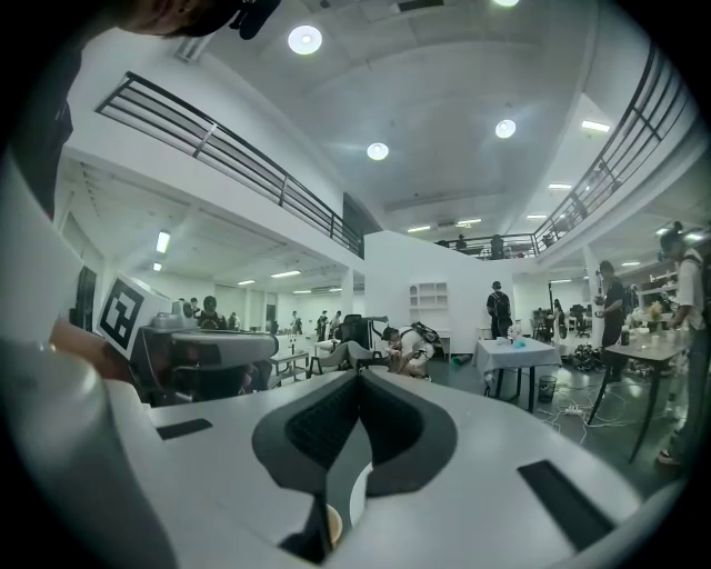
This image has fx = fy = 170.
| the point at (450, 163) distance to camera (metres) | 4.64 |
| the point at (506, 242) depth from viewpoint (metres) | 5.02 |
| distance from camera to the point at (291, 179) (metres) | 2.83 |
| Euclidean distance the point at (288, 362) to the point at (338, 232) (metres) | 3.43 |
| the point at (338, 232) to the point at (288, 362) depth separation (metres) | 1.77 |
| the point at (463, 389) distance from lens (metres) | 2.07 |
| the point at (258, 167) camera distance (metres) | 2.24 |
